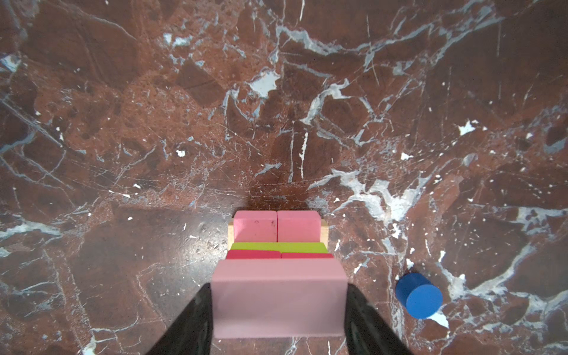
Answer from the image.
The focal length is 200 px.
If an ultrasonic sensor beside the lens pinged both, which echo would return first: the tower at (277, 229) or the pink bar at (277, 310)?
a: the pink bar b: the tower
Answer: a: the pink bar
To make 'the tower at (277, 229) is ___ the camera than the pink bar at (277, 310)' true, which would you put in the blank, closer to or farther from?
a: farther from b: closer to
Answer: a: farther from
